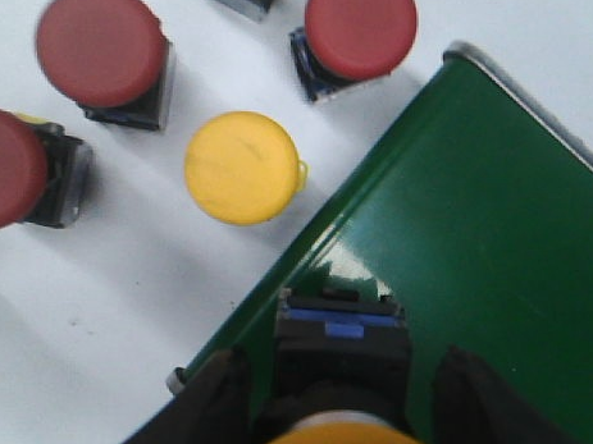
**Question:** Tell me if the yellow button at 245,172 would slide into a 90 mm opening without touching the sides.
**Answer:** Yes.

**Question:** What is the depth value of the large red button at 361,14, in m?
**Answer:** Roughly 0.21 m.

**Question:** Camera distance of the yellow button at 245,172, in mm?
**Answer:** Roughly 207 mm.

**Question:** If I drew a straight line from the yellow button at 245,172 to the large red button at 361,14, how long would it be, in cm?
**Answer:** Roughly 6 cm.

